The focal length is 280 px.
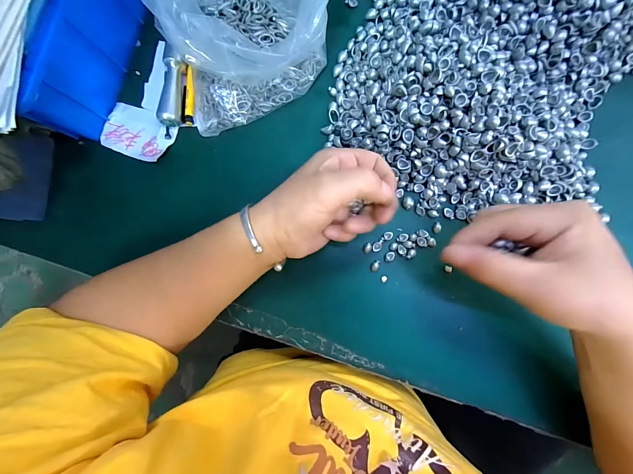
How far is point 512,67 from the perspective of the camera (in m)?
0.245

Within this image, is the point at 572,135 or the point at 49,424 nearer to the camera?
the point at 49,424

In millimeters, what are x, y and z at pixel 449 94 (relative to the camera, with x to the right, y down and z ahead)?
(112, -119, 234)

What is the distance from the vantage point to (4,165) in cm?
22.6

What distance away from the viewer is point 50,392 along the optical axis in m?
0.138

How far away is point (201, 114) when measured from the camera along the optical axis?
0.924ft

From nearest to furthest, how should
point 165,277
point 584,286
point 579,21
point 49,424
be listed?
point 49,424
point 584,286
point 165,277
point 579,21

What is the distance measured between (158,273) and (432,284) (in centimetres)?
23.3

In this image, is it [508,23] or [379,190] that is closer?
[379,190]

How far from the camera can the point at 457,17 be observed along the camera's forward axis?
0.252 m

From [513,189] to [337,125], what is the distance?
0.172m

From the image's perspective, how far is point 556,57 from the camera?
249mm

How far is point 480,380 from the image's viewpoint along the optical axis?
0.255 metres

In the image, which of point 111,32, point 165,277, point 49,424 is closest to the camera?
point 49,424

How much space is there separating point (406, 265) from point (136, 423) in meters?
0.231

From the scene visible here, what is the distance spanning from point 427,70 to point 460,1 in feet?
0.291

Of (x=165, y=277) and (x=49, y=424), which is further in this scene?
(x=165, y=277)

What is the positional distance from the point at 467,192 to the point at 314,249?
0.511 feet

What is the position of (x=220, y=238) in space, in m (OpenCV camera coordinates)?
(-0.072, 0.001, 0.208)

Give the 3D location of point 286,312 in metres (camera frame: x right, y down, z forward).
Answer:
(-0.029, 0.073, 0.269)

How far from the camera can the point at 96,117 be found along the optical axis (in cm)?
27.9

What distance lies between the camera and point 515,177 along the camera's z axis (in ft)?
0.815

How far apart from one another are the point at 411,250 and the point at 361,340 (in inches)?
3.81
